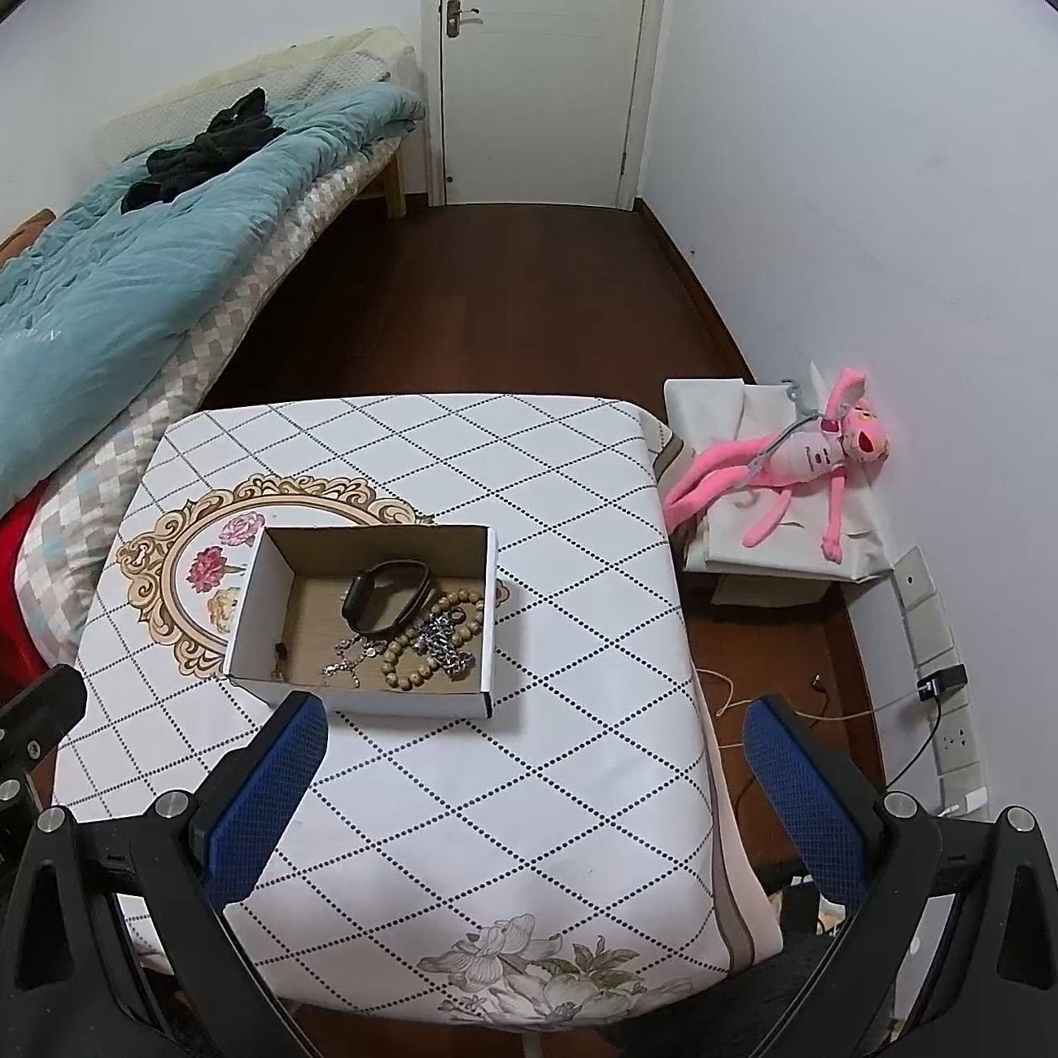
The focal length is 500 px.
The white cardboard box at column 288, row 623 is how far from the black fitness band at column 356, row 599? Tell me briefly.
About 76 millimeters apart.
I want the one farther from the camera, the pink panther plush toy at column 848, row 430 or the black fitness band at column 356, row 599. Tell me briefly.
The pink panther plush toy is deeper.
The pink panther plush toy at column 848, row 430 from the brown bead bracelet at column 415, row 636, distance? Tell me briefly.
Roughly 716 millimeters in a straight line.
